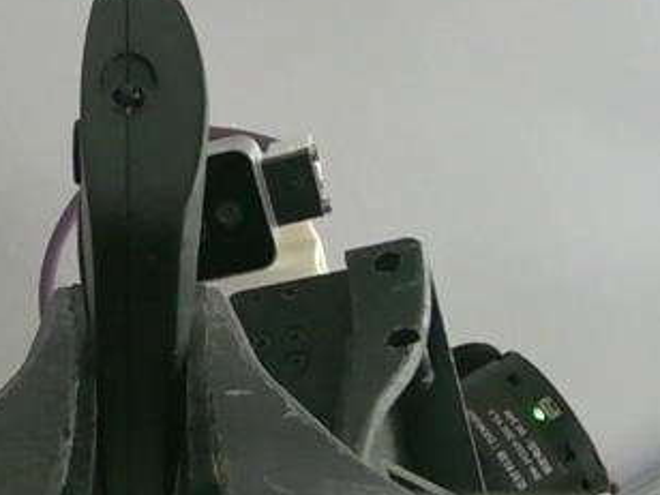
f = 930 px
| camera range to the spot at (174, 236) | 10.9 cm |
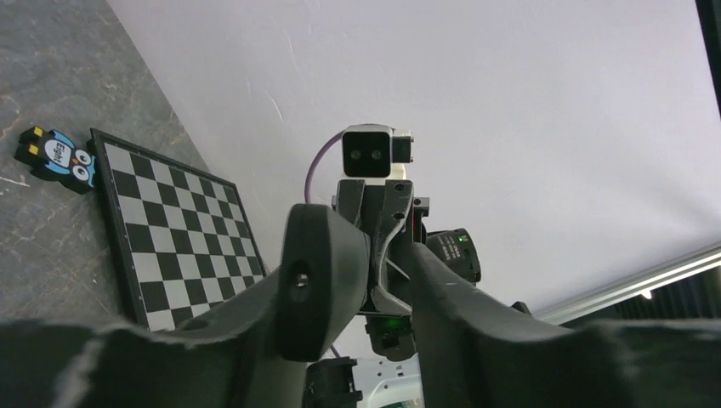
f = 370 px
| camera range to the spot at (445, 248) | 34.1 cm |
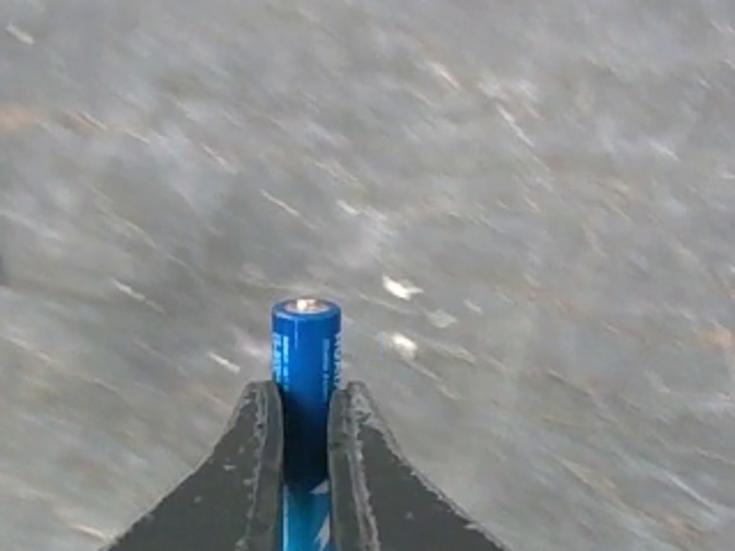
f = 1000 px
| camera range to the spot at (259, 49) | 48.1 cm |
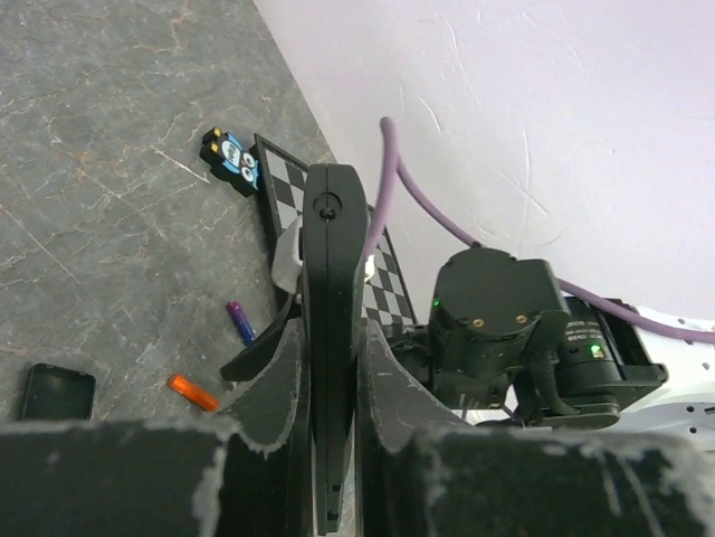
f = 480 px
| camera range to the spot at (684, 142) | 66.4 cm |
